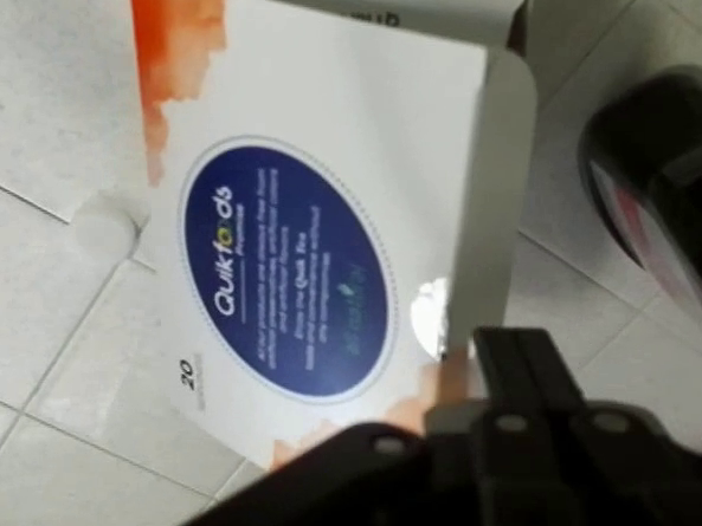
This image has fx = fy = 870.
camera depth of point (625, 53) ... 0.35 metres.
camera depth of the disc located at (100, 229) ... 0.38 metres.
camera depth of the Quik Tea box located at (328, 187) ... 0.20 metres.
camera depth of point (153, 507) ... 0.47 metres.
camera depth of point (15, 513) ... 0.47 metres.
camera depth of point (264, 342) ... 0.24 metres.
